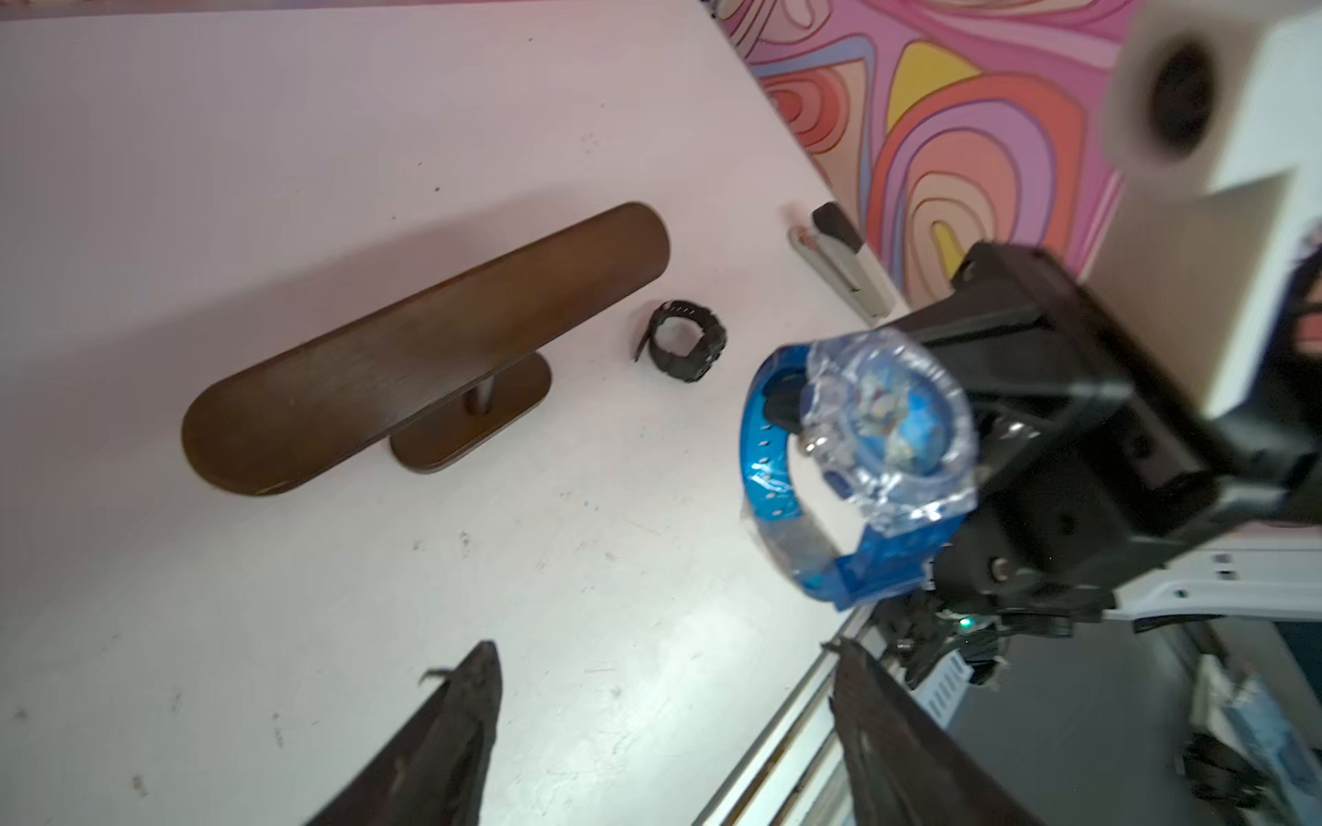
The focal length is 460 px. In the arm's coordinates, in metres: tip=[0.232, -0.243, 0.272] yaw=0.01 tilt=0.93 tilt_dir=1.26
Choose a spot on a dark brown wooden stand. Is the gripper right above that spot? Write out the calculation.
Dark brown wooden stand: pixel (422, 350)
Where the gripper would land: (518, 628)
Offset right in the picture ≈ -0.072 m
Offset up in the picture ≈ 0.113 m
Picture right, in the arm's axes = (cos(yaw), sin(yaw)) = (cos(0.01), sin(0.01)) = (1.000, 0.010)
Picture up, in the arm's axes = (-sin(yaw), cos(yaw)) = (-0.010, 1.000)
Move = offset right × picture right + offset up × picture up = -0.072 × (1.000, 0.010) + 0.113 × (-0.010, 1.000) = (-0.073, 0.112) m
Goal = tip + move = (0.232, -0.243) + (-0.073, 0.112) = (0.159, -0.131) m
Distance to move = √((-0.073)² + 0.112²) = 0.134 m
Lined up (within 0.02 m)? 0.134 ≥ 0.02, so no
